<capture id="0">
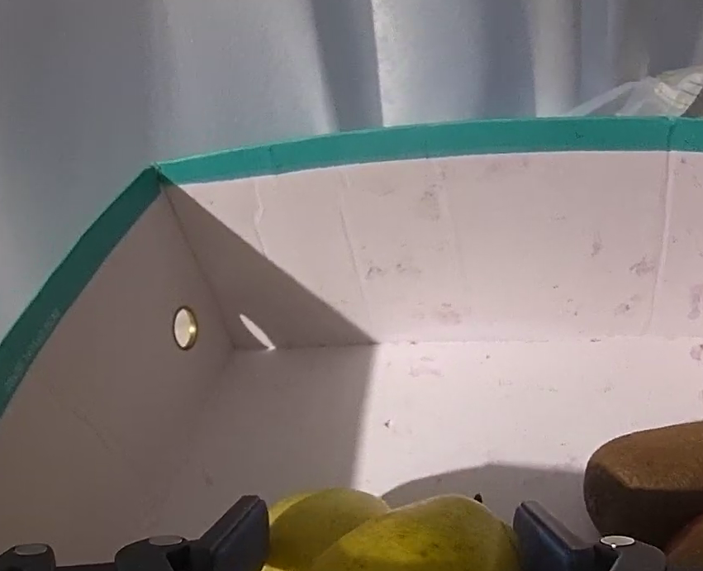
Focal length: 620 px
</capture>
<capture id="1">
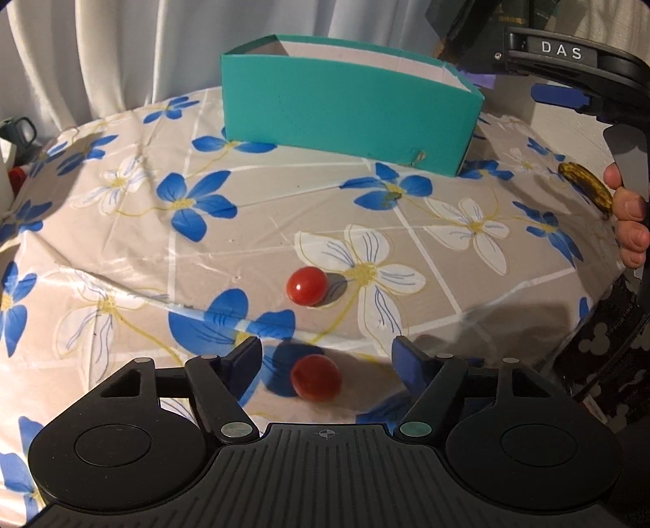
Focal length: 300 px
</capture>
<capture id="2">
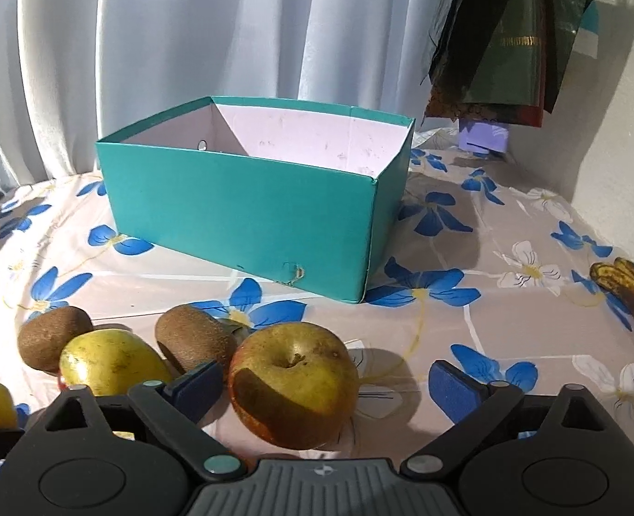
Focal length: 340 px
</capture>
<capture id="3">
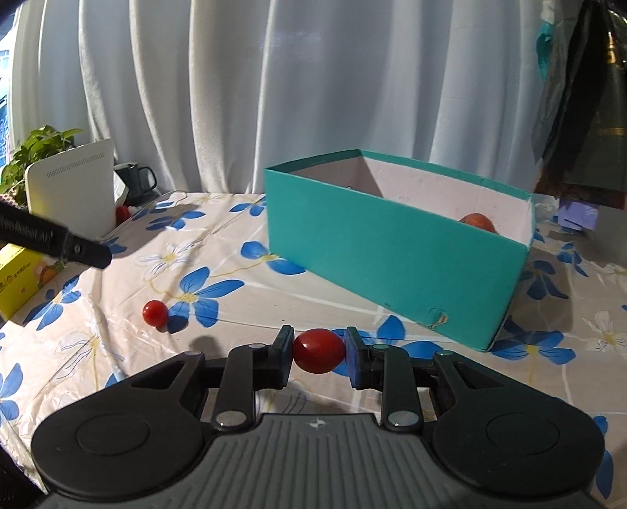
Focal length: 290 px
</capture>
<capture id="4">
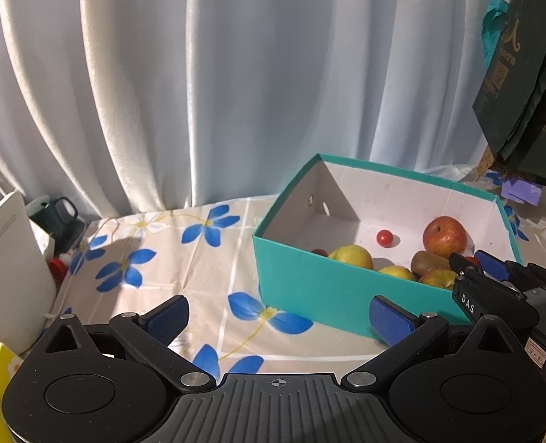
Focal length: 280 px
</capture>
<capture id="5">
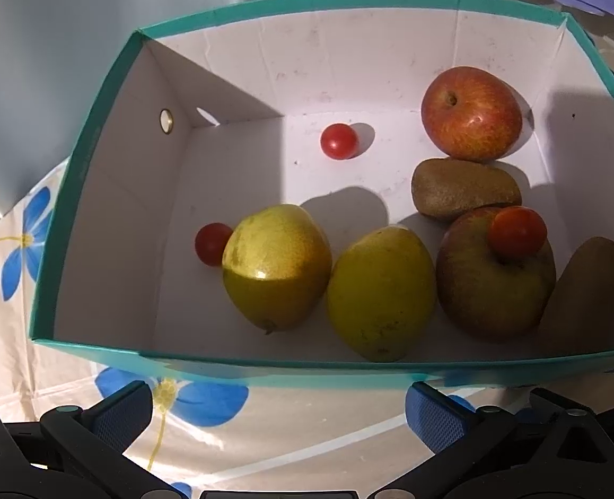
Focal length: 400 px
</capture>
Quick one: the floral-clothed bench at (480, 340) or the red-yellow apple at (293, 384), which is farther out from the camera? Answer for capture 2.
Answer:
the floral-clothed bench
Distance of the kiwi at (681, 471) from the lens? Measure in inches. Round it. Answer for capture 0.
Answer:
6 inches
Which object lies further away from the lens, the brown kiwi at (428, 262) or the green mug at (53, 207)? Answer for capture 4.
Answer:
the green mug
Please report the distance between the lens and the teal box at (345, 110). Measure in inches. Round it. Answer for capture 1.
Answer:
11 inches
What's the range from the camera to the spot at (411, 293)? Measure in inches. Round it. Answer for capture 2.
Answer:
11 inches
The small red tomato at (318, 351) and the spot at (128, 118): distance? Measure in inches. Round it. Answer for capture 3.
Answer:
28 inches
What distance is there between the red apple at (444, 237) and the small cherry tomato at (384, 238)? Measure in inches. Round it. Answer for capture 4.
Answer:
4 inches
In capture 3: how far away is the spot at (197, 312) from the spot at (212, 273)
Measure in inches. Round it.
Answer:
3 inches
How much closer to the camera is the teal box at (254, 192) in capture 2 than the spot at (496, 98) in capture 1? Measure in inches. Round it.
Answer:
14 inches
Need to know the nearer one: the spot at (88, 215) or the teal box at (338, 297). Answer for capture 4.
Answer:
the teal box at (338, 297)
